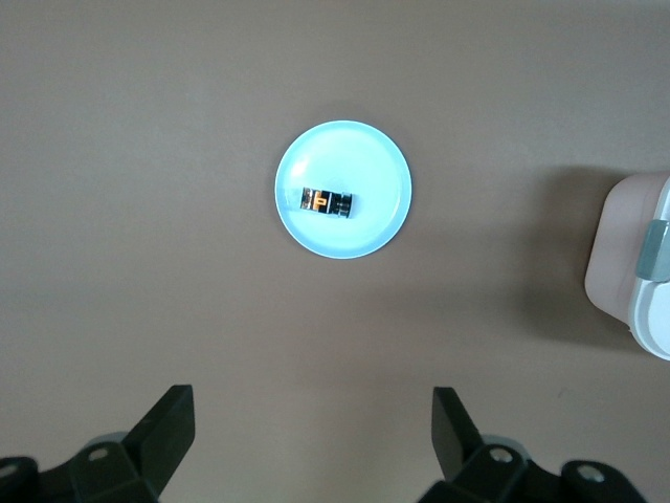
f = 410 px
(1) In this image, how far are the gripper's fingertips from the pale blue plate at [340, 156]? No need to be exact. Reply in plain English.
Solution: I'd put it at 17 inches.
